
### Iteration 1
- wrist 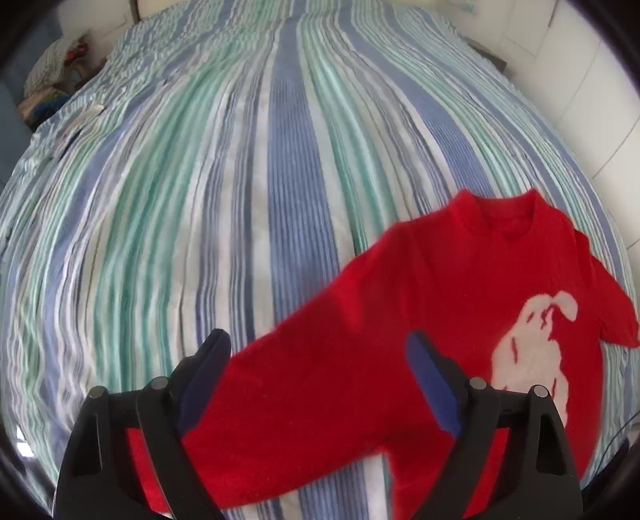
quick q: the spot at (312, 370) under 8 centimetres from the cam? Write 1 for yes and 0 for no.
0


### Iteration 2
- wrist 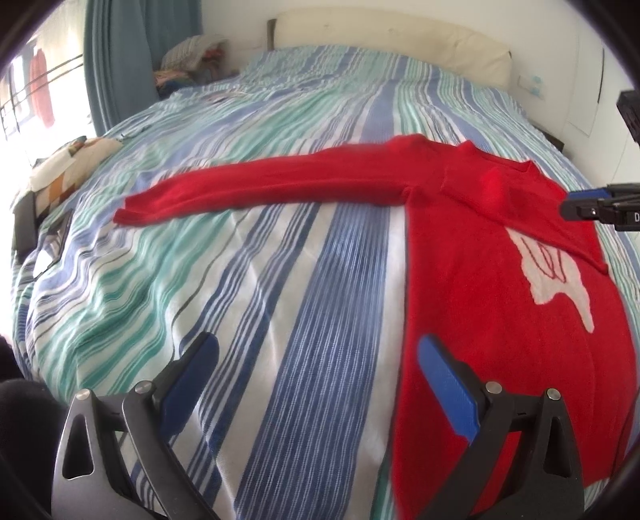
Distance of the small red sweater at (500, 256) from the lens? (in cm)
17.7 centimetres from the camera.

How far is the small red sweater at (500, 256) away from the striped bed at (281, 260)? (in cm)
19.2 centimetres or so.

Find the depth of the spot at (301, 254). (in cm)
The camera is 18.5 centimetres from the spot at (301, 254).


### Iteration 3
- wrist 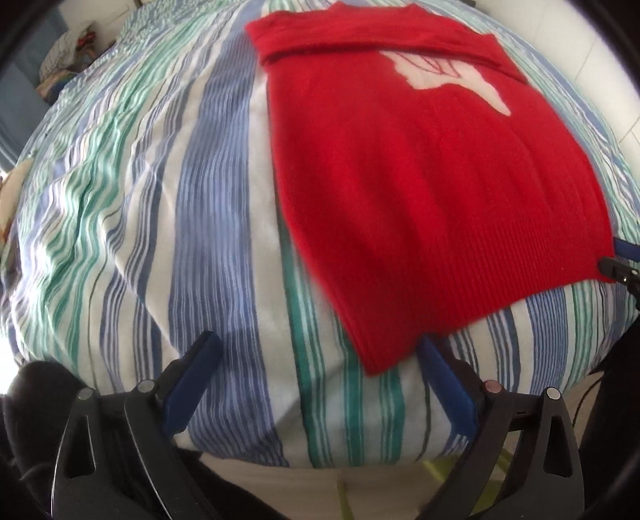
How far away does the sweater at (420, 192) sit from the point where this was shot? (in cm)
Somewhere near 11.9 centimetres.

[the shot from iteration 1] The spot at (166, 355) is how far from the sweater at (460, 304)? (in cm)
Close to 22.8 centimetres.

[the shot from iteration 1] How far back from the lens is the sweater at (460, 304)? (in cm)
16.8 centimetres, roughly.


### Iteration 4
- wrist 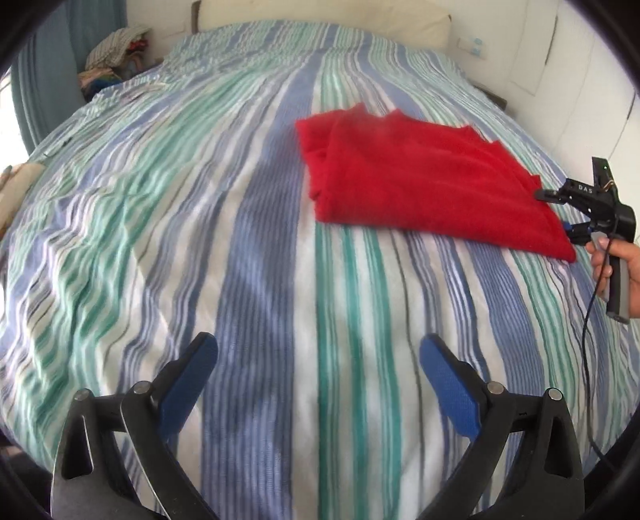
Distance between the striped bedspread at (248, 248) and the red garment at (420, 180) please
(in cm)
roughly 16.4 centimetres

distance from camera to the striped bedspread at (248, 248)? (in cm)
Somewhere near 18.0 centimetres.


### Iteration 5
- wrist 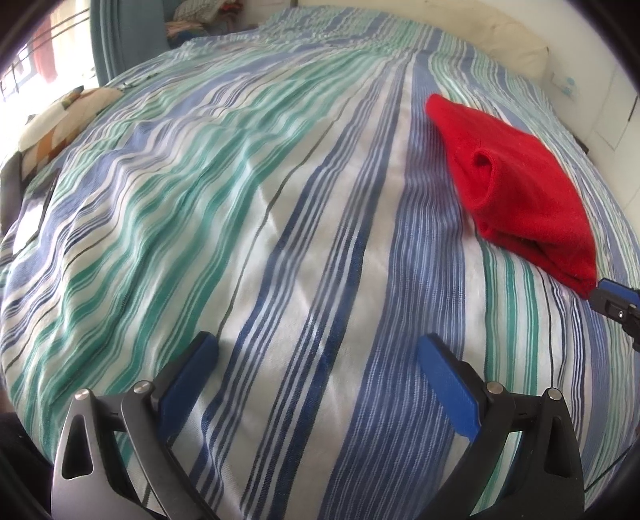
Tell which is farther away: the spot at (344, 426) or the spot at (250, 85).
I think the spot at (250, 85).

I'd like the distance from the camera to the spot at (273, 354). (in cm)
Approximately 10.0 centimetres.

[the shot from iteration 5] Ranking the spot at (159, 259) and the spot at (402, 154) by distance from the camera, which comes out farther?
The spot at (402, 154) is further away.

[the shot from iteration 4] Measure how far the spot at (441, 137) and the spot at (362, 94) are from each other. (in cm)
It's about 19.5 centimetres.


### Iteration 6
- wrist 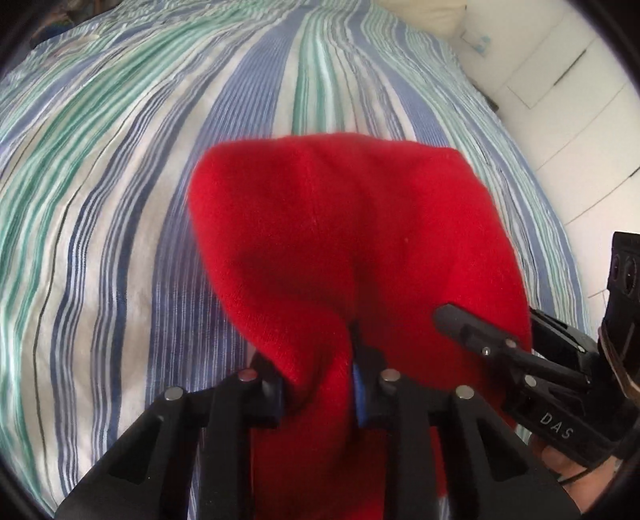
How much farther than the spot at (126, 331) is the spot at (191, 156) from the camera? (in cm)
About 4.6 centimetres further away.

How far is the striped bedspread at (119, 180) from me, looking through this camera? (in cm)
About 11.1 centimetres.

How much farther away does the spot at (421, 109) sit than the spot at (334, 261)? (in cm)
Looks like 14.6 centimetres.

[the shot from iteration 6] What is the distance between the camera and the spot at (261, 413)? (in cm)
6.5 centimetres, roughly.

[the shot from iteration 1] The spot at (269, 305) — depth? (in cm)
The depth is 17.1 centimetres.

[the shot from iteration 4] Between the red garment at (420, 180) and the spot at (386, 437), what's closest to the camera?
Should be the spot at (386, 437).

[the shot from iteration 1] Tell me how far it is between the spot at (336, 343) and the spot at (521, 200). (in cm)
It comes to 26.7 centimetres.

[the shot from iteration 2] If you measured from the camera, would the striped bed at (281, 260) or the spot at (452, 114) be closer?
Going with the striped bed at (281, 260).

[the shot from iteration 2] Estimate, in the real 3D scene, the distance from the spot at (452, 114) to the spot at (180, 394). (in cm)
I get 79.4 centimetres.

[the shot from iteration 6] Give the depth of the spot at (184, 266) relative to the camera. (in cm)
Around 11.1 centimetres.

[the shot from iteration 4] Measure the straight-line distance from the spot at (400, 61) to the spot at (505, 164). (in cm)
Straight line: 96.9 centimetres.

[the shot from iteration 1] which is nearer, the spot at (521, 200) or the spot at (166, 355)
The closer one is the spot at (166, 355).

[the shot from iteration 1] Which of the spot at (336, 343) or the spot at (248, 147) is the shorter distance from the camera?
The spot at (336, 343) is in front.

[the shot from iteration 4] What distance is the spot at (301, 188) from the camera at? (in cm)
Its depth is about 22.3 centimetres.

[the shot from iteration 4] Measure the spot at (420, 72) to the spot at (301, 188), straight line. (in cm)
Best guess: 102.3 centimetres.

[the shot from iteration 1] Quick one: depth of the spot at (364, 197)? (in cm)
20.9 centimetres or so.

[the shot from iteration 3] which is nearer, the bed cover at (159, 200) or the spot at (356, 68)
The bed cover at (159, 200).

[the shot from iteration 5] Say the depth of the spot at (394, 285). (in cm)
That's 12.2 centimetres.

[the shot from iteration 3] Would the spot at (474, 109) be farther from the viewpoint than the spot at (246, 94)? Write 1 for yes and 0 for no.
0

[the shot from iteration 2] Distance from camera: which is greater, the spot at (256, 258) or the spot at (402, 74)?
It would be the spot at (402, 74).

